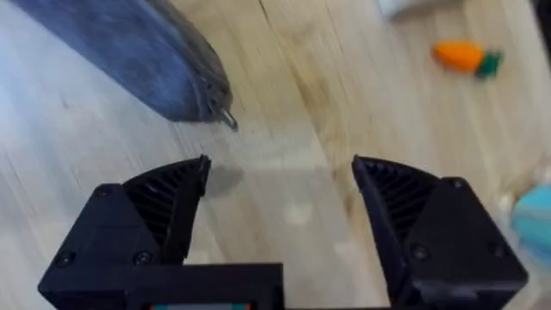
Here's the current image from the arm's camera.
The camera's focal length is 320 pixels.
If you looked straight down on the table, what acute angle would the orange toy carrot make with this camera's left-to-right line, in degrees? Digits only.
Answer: 13
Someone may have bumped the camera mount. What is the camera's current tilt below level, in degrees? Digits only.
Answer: 80
